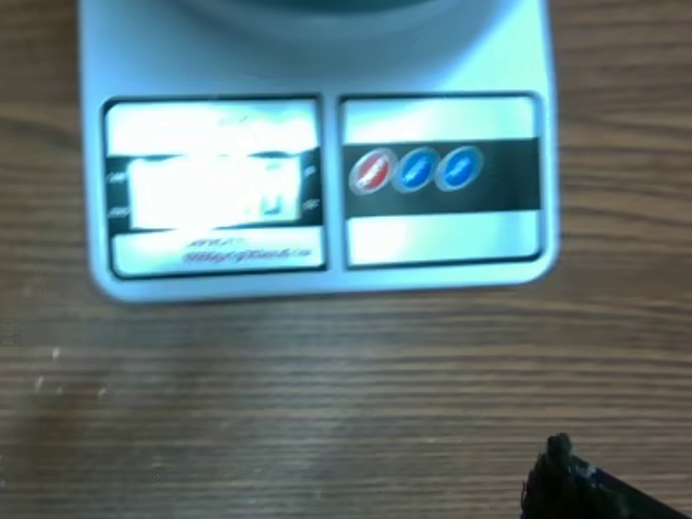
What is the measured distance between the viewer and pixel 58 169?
18.1 cm

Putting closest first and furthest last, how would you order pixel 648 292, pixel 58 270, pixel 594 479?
pixel 594 479
pixel 58 270
pixel 648 292

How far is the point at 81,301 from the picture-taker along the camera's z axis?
17.8 cm

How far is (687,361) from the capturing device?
22.4 centimetres

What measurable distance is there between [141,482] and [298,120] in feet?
0.414

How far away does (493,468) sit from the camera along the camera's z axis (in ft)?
0.663

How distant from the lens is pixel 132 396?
177 millimetres

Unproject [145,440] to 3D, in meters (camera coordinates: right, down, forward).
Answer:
(-0.065, 0.059, 0.177)

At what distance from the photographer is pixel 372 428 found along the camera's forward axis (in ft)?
0.637

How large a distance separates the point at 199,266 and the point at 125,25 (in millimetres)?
78

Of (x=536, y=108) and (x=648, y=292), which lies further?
(x=648, y=292)

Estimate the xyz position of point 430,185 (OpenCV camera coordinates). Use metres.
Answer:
(0.026, -0.024, 0.191)

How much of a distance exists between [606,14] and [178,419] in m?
0.219

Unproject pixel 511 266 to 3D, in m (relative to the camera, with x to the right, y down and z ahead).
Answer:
(0.053, 0.002, 0.197)

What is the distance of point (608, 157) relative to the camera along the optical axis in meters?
0.228

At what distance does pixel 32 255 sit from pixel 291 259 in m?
0.085

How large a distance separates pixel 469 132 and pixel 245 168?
74 mm

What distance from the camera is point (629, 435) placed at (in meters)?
0.215

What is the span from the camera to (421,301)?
204mm

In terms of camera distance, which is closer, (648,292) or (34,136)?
(34,136)

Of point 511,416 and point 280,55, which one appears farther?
point 511,416

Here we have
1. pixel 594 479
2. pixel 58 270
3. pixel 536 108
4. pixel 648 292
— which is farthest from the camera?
pixel 648 292

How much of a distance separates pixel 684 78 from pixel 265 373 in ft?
0.642
